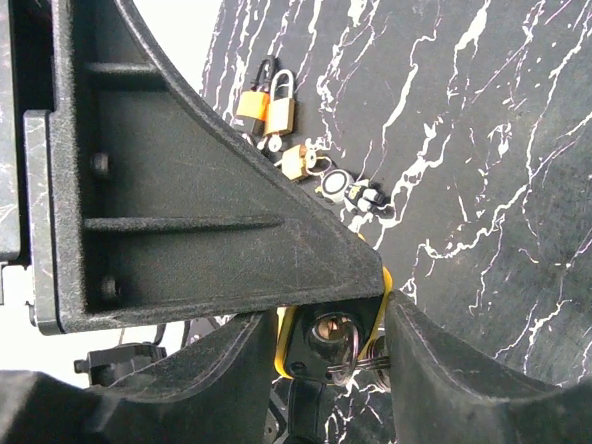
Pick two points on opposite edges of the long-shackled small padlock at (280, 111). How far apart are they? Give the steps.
Physical span ≈ 8.4 cm
Endpoints: (275, 151), (287, 70)
Span in pixels = √((287 - 275)² + (151 - 70)²) = 82 px
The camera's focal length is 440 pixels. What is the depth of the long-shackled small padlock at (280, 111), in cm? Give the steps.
Depth = focal length · physical span / span in pixels = 440 · 8.4 / 82 = 45.1 cm
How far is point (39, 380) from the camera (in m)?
0.035
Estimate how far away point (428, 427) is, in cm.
7.6
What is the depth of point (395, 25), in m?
0.330
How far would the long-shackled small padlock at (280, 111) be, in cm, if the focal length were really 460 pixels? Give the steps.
Depth = focal length · physical span / span in pixels = 460 · 8.4 / 82 = 47.1 cm
